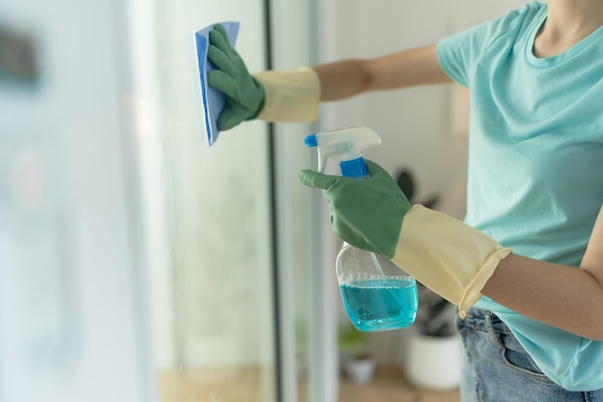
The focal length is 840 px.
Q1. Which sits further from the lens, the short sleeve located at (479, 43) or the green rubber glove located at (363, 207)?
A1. The short sleeve, it's more distant.

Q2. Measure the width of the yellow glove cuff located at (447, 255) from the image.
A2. The yellow glove cuff located at (447, 255): about 8.8 cm.

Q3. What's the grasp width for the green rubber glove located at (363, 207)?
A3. Roughly 9.7 cm.

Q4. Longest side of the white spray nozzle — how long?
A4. It's 9.5 cm long.

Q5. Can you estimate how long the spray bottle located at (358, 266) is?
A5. Best guess, 27.5 cm.

